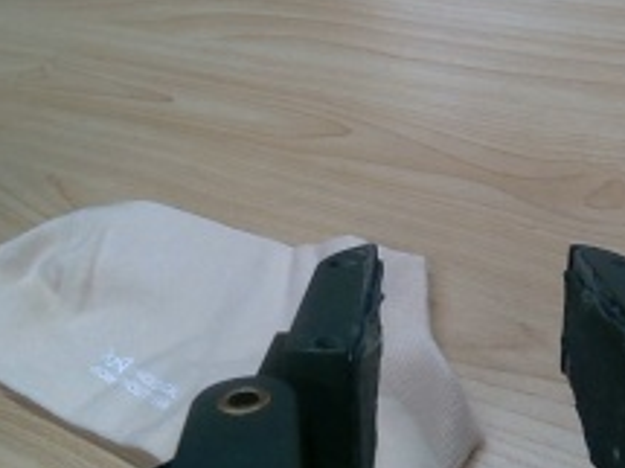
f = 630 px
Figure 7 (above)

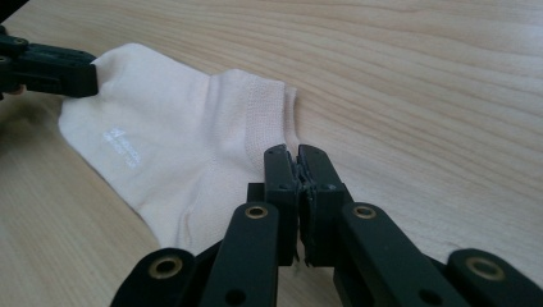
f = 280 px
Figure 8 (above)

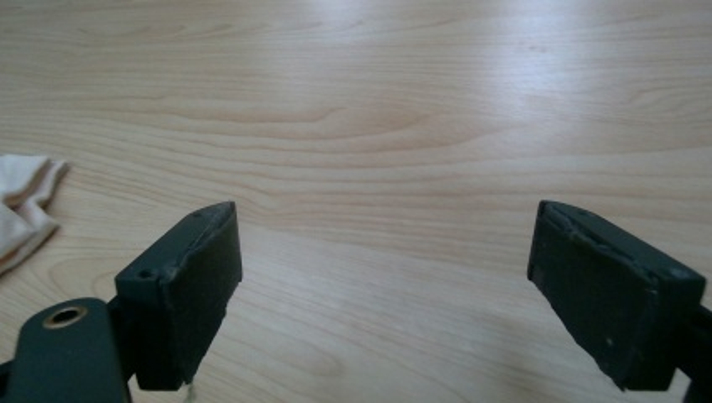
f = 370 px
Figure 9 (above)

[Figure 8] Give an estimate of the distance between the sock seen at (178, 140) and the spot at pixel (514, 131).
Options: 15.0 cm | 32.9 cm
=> 15.0 cm
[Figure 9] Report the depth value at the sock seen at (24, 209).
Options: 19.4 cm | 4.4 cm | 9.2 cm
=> 19.4 cm
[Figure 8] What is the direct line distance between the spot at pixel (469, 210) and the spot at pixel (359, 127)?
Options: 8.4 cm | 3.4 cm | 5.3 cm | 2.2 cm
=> 5.3 cm
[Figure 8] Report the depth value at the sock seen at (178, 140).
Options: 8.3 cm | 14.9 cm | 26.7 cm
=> 14.9 cm
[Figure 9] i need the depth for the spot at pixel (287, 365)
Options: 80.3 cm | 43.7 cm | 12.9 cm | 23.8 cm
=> 12.9 cm
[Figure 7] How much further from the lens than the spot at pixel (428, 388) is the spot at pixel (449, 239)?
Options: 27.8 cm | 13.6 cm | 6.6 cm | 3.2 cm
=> 3.2 cm
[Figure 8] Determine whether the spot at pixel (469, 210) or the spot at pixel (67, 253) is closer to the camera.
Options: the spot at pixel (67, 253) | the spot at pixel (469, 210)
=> the spot at pixel (469, 210)
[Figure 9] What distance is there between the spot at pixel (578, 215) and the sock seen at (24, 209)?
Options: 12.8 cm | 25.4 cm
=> 25.4 cm
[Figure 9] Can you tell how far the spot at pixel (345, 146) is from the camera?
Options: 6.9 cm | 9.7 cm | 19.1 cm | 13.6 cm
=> 19.1 cm
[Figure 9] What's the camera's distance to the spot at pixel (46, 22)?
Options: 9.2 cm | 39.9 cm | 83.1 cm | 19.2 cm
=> 39.9 cm
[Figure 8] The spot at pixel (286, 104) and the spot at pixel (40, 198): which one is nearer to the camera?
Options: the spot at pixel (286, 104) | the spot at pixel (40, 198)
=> the spot at pixel (286, 104)
